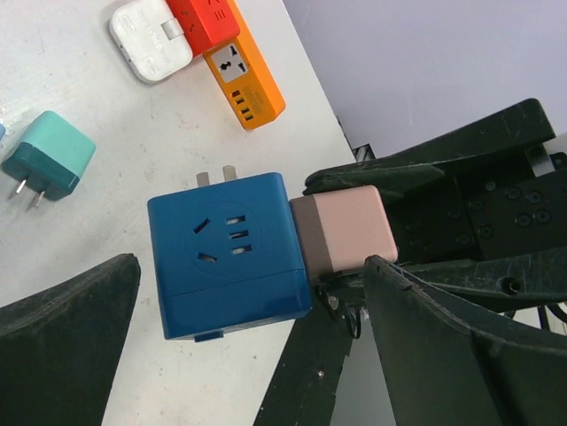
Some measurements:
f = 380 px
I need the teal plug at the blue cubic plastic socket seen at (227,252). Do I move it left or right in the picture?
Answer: Right.
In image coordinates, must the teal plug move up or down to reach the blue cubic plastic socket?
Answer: Down.
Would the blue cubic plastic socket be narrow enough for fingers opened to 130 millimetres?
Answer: Yes.
